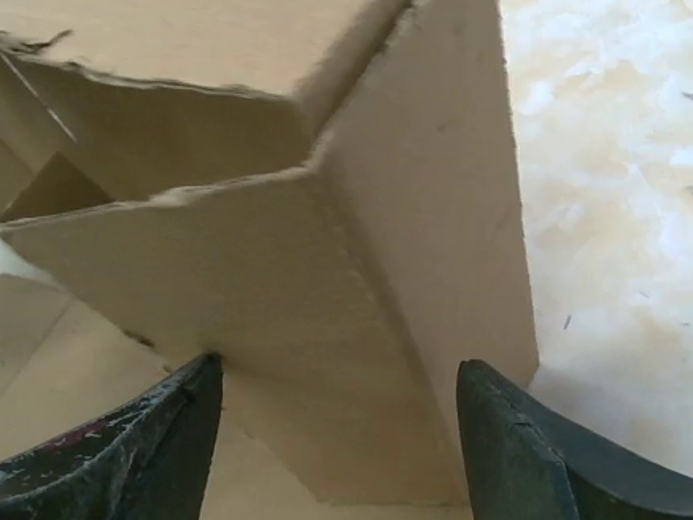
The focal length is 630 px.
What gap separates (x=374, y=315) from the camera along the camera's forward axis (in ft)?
0.407

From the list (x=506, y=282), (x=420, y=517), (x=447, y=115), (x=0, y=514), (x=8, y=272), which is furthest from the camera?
(x=8, y=272)

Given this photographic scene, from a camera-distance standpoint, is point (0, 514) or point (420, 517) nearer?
point (0, 514)

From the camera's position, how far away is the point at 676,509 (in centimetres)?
6.1

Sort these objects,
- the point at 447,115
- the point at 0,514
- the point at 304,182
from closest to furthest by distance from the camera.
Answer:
the point at 0,514 → the point at 304,182 → the point at 447,115

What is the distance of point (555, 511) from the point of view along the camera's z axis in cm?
8.2

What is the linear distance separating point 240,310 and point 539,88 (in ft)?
0.848

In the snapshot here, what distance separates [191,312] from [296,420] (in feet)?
0.194

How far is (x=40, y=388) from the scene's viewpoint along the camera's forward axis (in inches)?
13.15

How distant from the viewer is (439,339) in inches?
5.80

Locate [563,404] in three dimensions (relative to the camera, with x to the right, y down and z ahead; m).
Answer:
(0.084, 0.056, 0.238)

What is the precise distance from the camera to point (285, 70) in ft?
0.308

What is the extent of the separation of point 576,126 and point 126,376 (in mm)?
261

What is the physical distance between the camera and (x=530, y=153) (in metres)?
0.313

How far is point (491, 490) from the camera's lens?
114 mm

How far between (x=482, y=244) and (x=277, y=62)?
0.080 m

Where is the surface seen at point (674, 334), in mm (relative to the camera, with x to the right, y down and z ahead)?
(128, 29, 239)

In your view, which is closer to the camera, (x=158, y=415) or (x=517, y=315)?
(x=158, y=415)

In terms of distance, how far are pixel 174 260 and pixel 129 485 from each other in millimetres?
50

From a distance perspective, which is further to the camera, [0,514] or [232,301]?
[232,301]

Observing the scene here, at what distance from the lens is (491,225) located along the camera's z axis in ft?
0.524

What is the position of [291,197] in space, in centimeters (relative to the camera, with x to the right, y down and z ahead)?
(-0.9, -1.0, 9.9)
